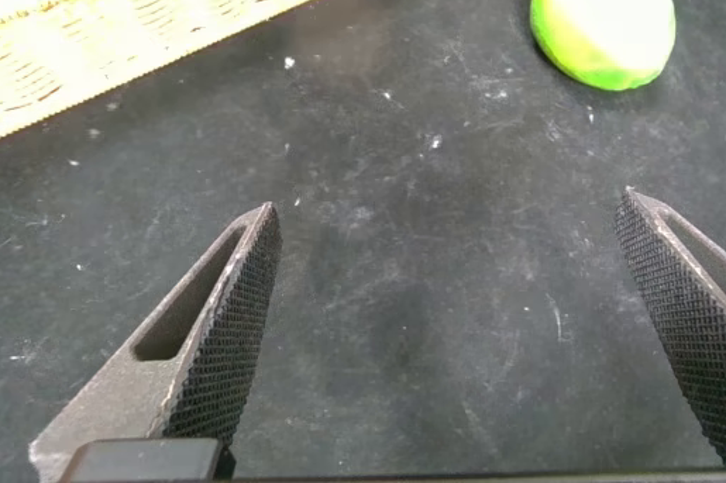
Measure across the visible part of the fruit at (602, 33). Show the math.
True size ≈ 7.5 cm
Endpoints: (532, 33), (675, 33)
Apparent size = 675 − 532 = 143 px
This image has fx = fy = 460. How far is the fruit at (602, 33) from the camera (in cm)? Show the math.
Distance from the camera = focal length × true size / apparent size = 460 × 7.5 / 143 = 24.1 cm
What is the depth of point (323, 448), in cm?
20.8
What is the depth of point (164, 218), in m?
0.22
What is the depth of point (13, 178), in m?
0.21
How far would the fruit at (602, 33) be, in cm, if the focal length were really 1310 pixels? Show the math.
Distance from the camera = focal length × true size / apparent size = 1310 × 7.5 / 143 = 68.7 cm
